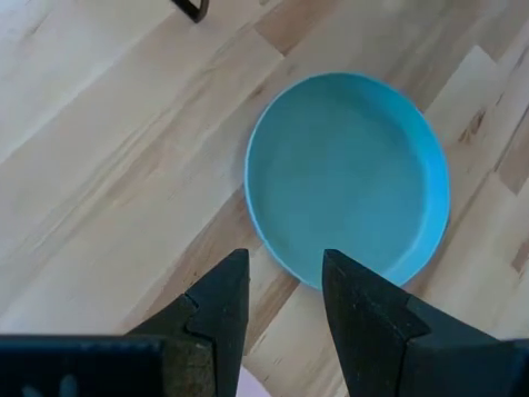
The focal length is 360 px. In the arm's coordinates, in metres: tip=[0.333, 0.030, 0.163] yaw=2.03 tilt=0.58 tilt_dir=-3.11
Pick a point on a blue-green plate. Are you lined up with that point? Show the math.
Blue-green plate: at (349, 177)
Where the gripper would land: (211, 267)
Error right in the image ~ 0.119 m
Error up in the image ~ 0.078 m
Image right, in the arm's axes = (cos(yaw), sin(yaw)) = (cos(2.03), sin(2.03)) = (-0.443, 0.896)
Image up, in the arm's axes = (-sin(yaw), cos(yaw)) = (-0.896, -0.443)
Move = error right * image right + error up * image up = 0.119 * (-0.443, 0.896) + 0.078 * (-0.896, -0.443) = (-0.123, 0.072) m
Target = tip + move = (0.333, 0.030) + (-0.123, 0.072) = (0.210, 0.102) m
Distance to move = sqrt((-0.123)**2 + 0.072**2) = 0.143 m
Lined up (within 0.02 m)? 0.143 >= 0.02, so no
